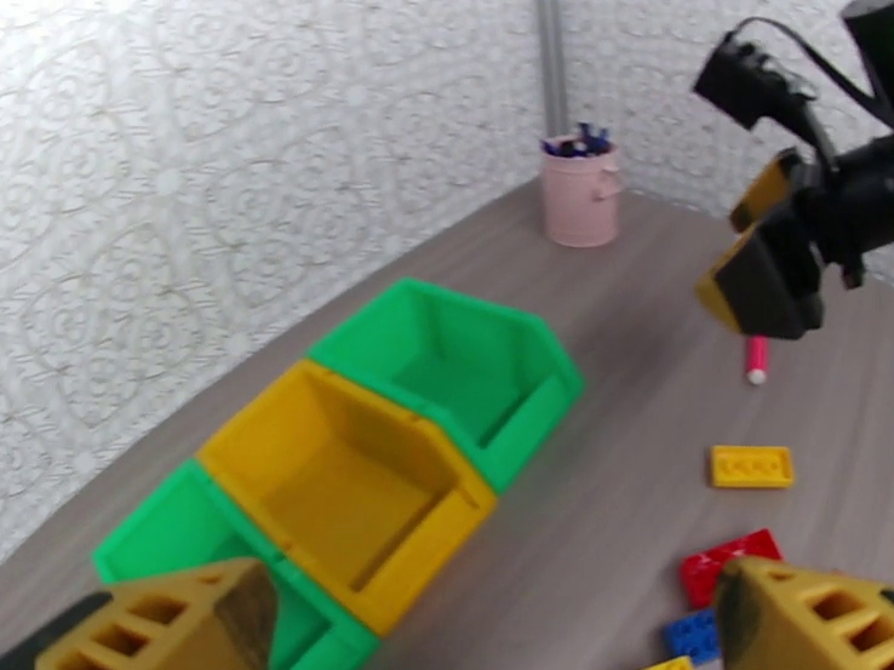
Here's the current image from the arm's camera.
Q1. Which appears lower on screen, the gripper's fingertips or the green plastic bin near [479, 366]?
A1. The gripper's fingertips

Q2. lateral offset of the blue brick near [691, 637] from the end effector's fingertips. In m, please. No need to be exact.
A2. 0.12 m to the right

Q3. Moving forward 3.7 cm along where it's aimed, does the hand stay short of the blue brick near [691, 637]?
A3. Yes

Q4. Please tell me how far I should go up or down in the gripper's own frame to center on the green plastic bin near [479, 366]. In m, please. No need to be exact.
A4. 0.13 m down

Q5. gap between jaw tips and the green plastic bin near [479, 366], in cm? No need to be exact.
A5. 36 cm

